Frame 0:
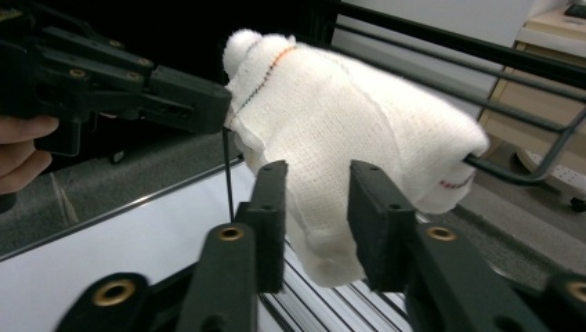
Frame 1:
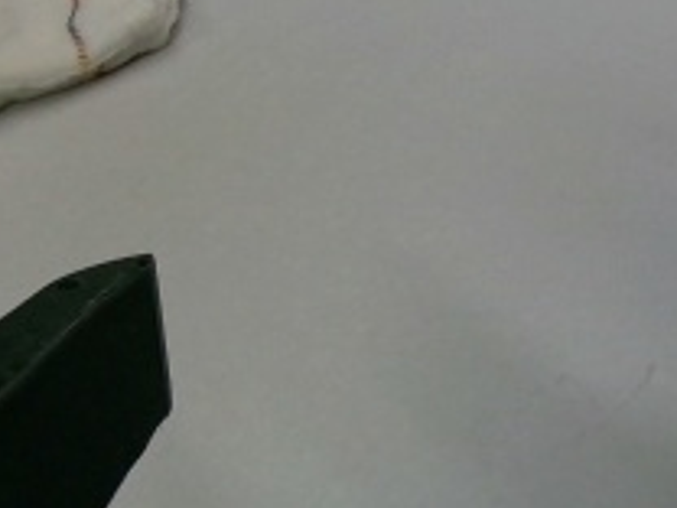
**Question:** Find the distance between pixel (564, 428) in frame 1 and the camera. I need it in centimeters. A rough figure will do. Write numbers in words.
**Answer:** Thirteen centimetres.

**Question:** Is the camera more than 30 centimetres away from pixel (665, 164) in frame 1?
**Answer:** No.

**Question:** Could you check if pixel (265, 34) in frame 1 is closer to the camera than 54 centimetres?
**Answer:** Yes.

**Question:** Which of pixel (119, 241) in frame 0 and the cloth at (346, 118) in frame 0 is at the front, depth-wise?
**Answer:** The cloth at (346, 118) in frame 0.

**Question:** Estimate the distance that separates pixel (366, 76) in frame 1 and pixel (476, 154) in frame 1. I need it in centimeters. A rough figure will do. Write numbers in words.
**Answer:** Five centimetres.

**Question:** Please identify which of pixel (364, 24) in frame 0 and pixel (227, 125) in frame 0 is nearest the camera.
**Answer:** Pixel (227, 125) in frame 0.

